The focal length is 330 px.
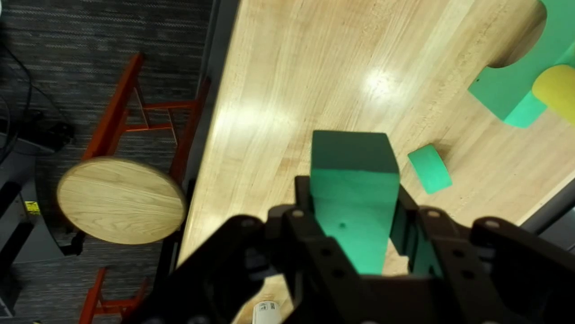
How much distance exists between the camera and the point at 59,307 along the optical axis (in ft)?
7.787

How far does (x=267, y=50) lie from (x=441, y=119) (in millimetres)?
254

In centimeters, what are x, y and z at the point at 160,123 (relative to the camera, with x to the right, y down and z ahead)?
(-52.9, -15.9, 137.1)

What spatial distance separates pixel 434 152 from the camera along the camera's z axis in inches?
18.16

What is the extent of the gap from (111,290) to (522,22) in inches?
106.34

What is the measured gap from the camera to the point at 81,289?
7.476 ft

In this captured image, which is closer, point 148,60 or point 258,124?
point 258,124

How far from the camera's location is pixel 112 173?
0.847m

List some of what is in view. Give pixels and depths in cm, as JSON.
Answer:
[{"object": "wooden table", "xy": [305, 81], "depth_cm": 39.2}]

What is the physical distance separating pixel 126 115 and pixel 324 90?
1.266 meters

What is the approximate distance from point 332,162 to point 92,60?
1485 millimetres

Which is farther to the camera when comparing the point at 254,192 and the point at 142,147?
the point at 142,147

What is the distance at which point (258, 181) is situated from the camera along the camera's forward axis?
48.5 cm

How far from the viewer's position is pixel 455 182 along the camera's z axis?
53.0 centimetres

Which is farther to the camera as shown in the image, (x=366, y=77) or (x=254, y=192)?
(x=254, y=192)

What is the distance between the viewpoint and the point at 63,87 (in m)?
1.384

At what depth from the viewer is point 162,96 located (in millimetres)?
1451

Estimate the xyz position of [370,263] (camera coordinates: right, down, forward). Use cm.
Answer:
(4.0, 4.9, 15.9)
